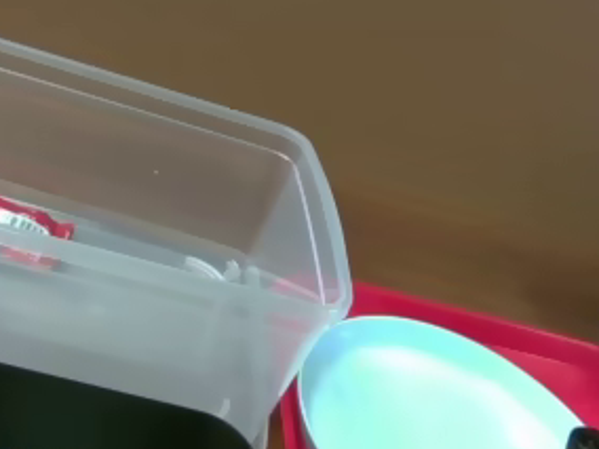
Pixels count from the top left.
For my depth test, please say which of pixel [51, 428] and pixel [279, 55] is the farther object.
Pixel [279, 55]
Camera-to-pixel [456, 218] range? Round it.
69 cm
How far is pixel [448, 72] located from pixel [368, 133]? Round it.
9 cm
